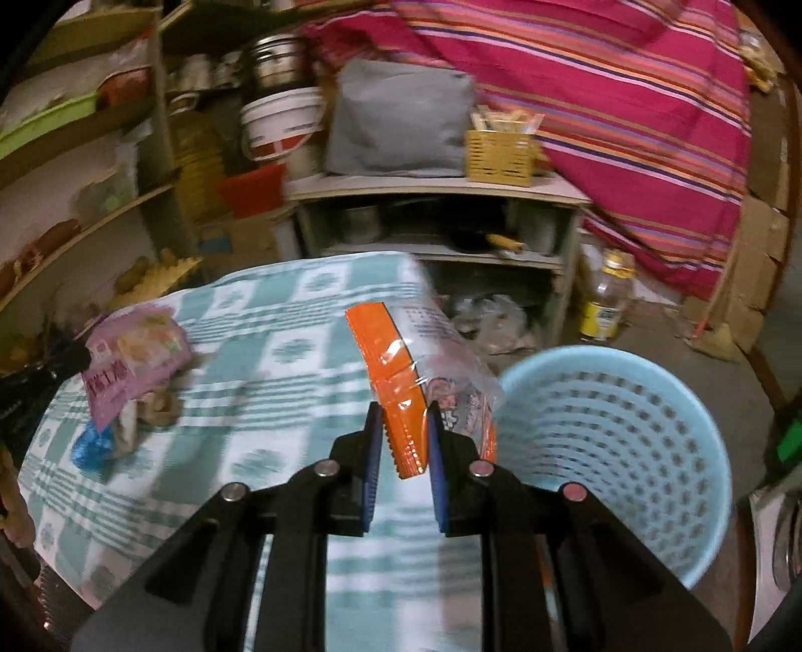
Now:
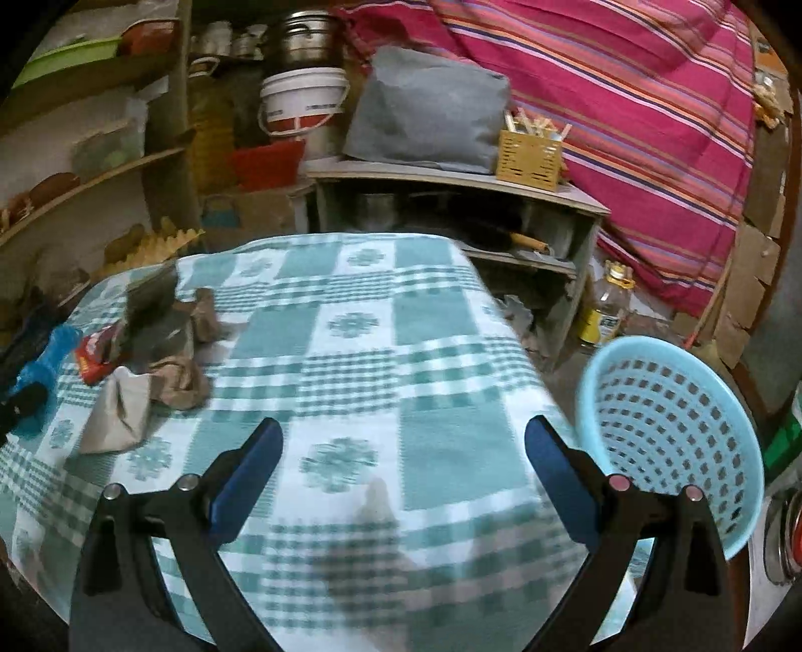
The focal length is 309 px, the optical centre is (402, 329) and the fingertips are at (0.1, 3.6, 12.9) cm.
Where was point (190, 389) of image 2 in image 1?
[164, 410]
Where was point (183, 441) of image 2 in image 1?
[161, 449]
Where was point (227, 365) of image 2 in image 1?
[195, 390]
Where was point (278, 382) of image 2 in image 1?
[226, 403]
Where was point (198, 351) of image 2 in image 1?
[174, 379]
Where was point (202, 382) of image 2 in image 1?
[174, 404]
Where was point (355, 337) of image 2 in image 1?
[291, 362]
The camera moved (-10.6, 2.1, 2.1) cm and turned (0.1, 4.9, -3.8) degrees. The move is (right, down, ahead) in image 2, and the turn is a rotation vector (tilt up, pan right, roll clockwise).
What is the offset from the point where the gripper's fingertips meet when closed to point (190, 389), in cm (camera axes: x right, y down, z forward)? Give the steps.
Same point in image 1: (164, 410)
Lens distortion: too large to triangulate
Depth by eye ≈ 20.0 cm
Right of the camera ≈ -16.9 cm
Down from the camera ≈ 4.8 cm
From the fingertips = (right, down, depth) − fingertips = (-16.9, 4.8, 20.0) − (0.1, 3.6, 12.9) = (-17.0, 1.2, 7.1) cm
Between the fingers? no
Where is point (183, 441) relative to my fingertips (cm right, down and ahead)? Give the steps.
Same point in image 1: (161, 449)
Lens distortion: too large to triangulate
Depth by eye ≈ 18.4 cm
Right of the camera ≈ -17.0 cm
Down from the camera ≈ 8.7 cm
From the fingertips = (right, down, depth) − fingertips = (-17.0, 8.7, 18.4) − (0.1, 3.6, 12.9) = (-17.1, 5.1, 5.5) cm
Between the fingers? no
